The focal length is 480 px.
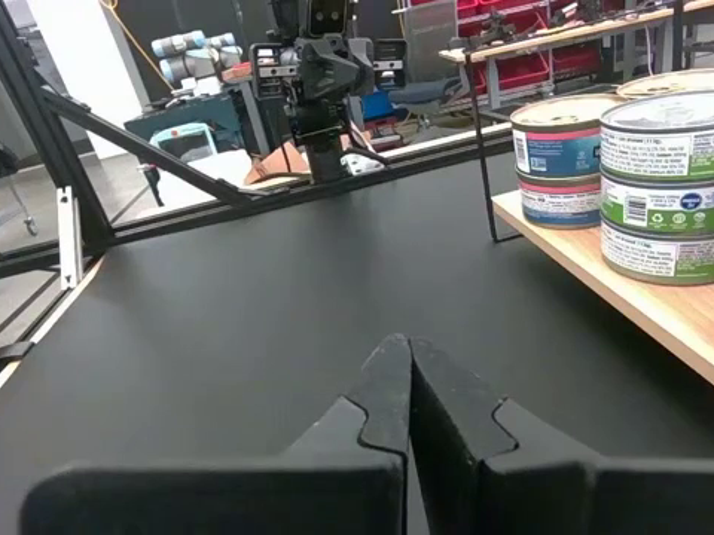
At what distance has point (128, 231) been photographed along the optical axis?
0.753m

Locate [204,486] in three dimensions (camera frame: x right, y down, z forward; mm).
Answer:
(-11, 15, 33)

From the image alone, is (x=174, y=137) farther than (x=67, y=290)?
Yes

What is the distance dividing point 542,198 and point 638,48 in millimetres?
4285

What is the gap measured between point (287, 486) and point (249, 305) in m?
0.459

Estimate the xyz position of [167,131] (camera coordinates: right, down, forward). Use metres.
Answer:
(-1.132, -0.812, 2.879)

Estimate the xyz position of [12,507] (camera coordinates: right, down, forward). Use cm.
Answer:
(-22.0, 15.3, 30.5)

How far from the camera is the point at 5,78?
628mm

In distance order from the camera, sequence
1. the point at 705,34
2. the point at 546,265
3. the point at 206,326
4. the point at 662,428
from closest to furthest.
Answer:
1. the point at 662,428
2. the point at 546,265
3. the point at 206,326
4. the point at 705,34

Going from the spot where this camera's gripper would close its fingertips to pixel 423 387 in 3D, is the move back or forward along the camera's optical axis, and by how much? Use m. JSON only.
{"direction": "back", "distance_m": 0.026}

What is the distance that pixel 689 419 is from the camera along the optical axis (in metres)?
0.253

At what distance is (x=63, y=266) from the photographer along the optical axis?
64.8cm

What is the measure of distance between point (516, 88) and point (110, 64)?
3.616 m

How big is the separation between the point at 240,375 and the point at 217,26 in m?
3.968

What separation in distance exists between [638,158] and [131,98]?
501.7cm

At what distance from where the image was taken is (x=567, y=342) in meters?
0.329

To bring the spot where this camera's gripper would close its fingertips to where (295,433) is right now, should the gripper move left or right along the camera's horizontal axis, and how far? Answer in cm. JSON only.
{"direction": "left", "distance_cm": 5.2}

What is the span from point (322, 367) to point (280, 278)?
0.175 metres

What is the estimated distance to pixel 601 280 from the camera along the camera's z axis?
0.305 meters

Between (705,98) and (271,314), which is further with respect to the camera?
(271,314)

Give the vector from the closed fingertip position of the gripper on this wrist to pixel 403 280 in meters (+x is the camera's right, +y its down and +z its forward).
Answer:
(0.032, -0.007, 0.349)

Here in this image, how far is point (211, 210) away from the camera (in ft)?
2.496

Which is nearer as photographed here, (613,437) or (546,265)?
(613,437)

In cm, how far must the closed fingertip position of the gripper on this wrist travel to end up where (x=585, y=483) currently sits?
7.3

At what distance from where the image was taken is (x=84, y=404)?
389 millimetres

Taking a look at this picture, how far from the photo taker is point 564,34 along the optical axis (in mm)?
3039

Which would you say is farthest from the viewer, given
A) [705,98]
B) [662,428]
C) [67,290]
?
[67,290]
